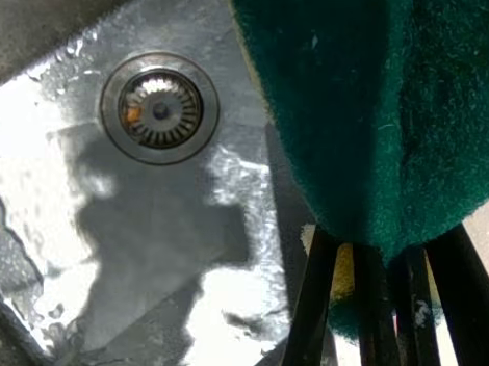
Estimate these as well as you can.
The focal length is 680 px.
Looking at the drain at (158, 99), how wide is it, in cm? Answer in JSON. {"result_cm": 11.9}
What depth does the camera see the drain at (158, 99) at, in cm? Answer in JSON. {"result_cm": 70.7}
